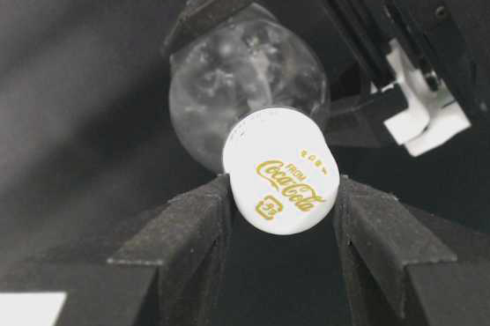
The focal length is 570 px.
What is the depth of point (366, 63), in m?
0.269
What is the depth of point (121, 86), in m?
0.347
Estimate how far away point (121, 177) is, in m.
0.369
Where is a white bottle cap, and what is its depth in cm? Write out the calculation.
Pixel: (282, 181)
Edges: (262, 109), (301, 231)
Span in pixels = √((301 − 262)² + (231 − 109)²) = 128 px
Actual span ≈ 4.1 cm
Distance = focal length × actual span / span in pixels = 570 × 4.1 / 128 = 18.3 cm
